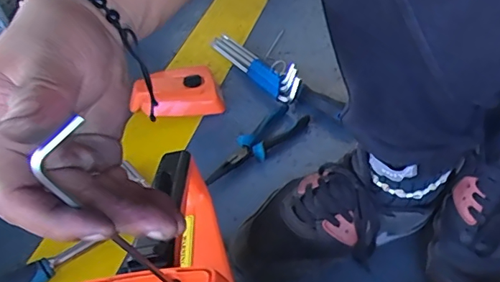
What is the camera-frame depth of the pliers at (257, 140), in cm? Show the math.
Opposite edges: (207, 185), (306, 114)
True size parallel to the image plane: about 16.4 cm
Size in the image = sqrt((306 - 207)^2 + (185 - 114)^2) = 122 px
Focal length: about 480 px
Depth = focal length * true size / size in the image = 480 * 16.4 / 122 = 64.5 cm
